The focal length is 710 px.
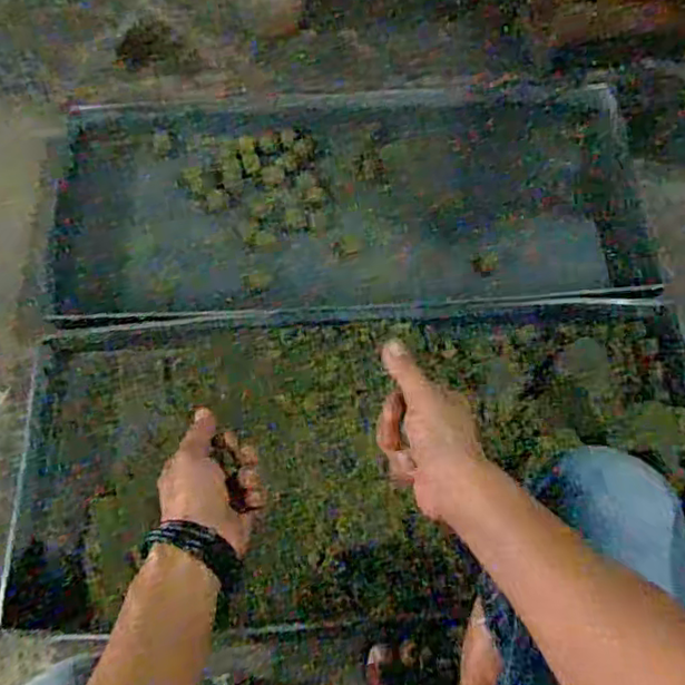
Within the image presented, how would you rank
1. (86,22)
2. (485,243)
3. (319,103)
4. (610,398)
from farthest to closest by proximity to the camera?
(86,22) > (319,103) > (485,243) > (610,398)

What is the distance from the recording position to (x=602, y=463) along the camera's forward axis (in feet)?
1.69

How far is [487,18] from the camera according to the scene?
3.584ft

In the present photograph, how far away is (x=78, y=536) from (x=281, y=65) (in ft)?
2.46

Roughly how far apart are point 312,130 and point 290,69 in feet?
0.43

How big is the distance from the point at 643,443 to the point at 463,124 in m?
0.51

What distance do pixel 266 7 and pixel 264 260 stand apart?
433mm

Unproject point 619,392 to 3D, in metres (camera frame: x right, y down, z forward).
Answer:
(0.346, 0.063, 0.869)

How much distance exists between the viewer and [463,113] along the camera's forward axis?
3.335 ft

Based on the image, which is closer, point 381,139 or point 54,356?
point 54,356

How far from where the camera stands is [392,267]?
3.161 feet

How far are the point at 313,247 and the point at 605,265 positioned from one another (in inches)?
15.60

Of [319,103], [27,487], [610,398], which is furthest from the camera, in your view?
[319,103]

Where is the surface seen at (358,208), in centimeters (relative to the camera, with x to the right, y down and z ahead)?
(2.3, -19.1, 101.1)

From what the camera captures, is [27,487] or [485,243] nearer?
[27,487]

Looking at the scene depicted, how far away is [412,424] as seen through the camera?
1.627 ft

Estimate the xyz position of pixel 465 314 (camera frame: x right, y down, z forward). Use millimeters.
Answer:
(162, -37, 925)

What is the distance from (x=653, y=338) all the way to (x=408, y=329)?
307 millimetres

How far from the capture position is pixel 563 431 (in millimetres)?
866

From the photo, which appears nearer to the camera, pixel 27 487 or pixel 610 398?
pixel 27 487

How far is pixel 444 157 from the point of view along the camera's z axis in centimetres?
101.0

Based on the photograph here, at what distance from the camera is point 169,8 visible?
1.23 metres

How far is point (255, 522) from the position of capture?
2.584 feet
